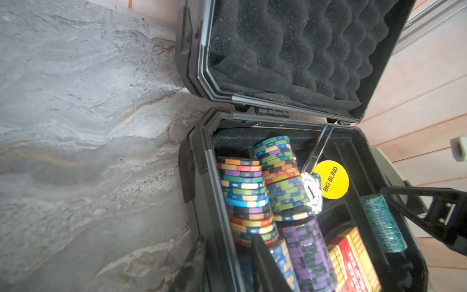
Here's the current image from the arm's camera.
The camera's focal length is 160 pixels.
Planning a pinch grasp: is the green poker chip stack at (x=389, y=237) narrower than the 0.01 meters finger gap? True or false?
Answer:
false
